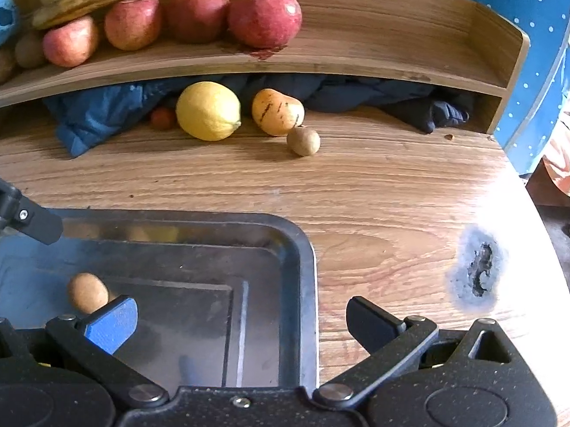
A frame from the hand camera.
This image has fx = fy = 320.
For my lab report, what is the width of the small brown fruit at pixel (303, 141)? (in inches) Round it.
1in
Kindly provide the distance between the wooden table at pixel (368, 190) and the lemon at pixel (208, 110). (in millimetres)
151mm
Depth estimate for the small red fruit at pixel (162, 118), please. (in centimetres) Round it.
31cm
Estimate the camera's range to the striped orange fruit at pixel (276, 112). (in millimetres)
267mm
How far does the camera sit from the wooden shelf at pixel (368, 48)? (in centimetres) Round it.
28cm
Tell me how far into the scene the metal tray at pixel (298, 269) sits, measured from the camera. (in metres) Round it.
0.20m
